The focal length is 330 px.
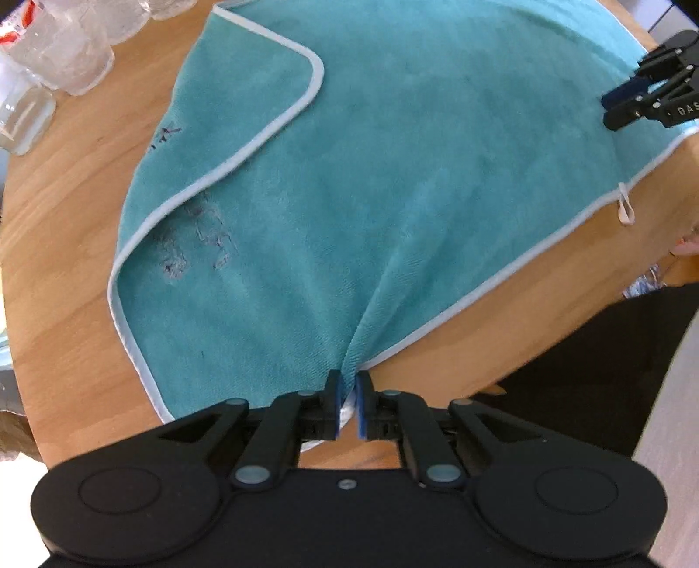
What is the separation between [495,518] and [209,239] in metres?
0.17

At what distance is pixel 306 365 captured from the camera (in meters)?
0.15

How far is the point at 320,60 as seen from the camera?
0.17 meters

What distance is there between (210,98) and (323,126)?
0.08 m

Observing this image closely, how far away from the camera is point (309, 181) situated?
162 millimetres

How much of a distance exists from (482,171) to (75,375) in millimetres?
282

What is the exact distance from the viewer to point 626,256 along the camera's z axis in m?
0.17

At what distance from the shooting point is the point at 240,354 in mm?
153

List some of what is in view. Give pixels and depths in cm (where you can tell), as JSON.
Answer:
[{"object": "teal towel", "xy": [415, 175], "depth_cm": 16.4}, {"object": "round wooden table", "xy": [66, 197]}, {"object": "jar", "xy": [66, 48]}]

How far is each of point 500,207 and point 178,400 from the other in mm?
205

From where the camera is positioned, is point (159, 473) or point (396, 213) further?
point (396, 213)

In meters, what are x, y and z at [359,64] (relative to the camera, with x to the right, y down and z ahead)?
(0.007, -0.152, 0.174)

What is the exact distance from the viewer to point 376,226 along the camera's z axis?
16.1 centimetres

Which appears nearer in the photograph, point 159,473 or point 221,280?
point 159,473

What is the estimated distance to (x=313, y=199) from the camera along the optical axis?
0.16 metres

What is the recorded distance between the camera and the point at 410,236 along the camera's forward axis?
15.8 cm

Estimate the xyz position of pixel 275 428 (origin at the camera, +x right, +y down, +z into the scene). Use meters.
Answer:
(-0.019, 0.034, 0.076)
